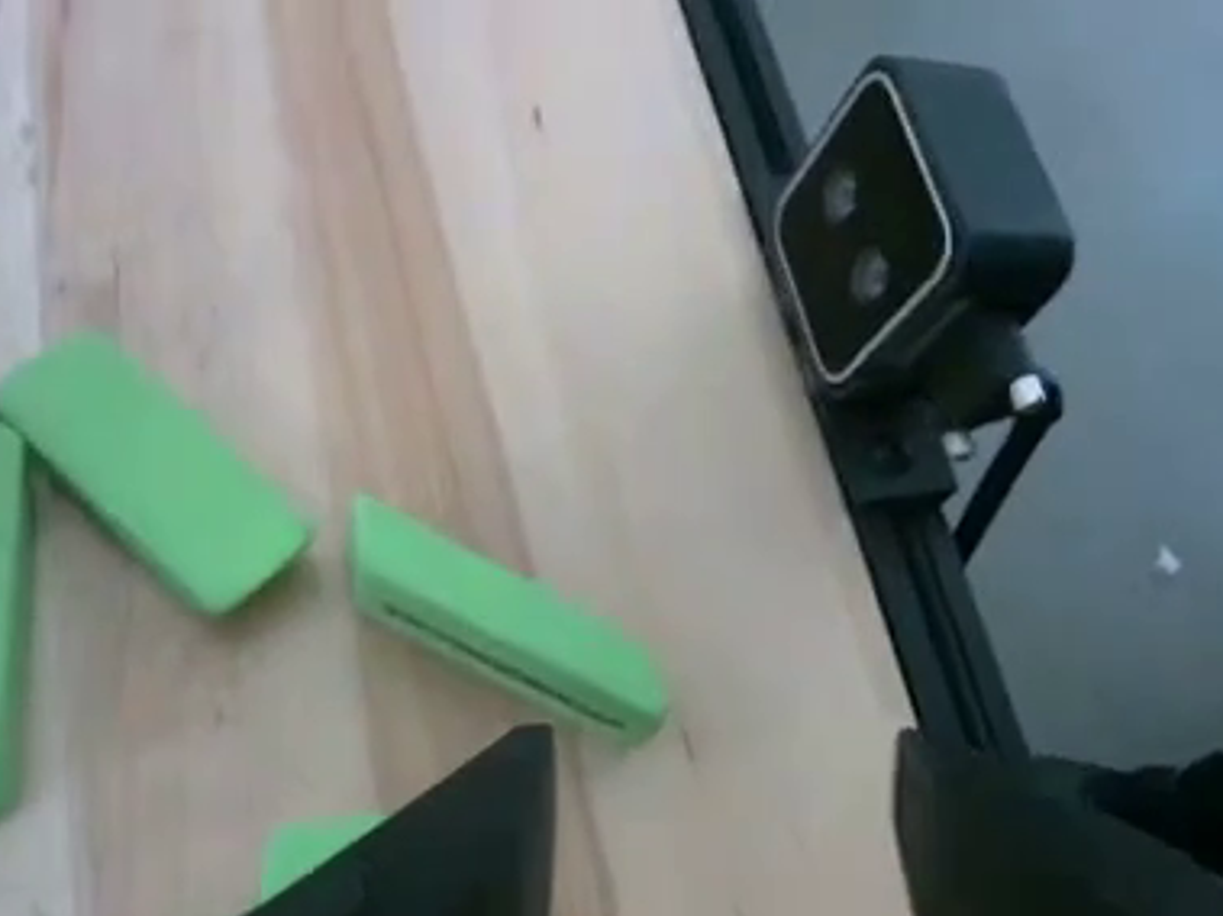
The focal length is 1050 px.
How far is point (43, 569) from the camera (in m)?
0.164
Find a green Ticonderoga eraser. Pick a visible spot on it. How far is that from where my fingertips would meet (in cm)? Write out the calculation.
Where the fingertips would meet: pixel (728, 769), depth ≈ 11.0 cm
Green Ticonderoga eraser: pixel (140, 453), depth ≈ 16.4 cm
Ahead = object depth - fingertip depth = 16.4 - 11.0 = 5.4 cm
Right of the fingertips ≈ -8.8 cm
Down from the fingertips ≈ -4.0 cm
Total distance = √(ahead² + right² + down²) = √(5.4² + (-8.8)² + (-4.0)²) = 11.1 cm
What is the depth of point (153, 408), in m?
0.168
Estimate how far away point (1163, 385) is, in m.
1.467
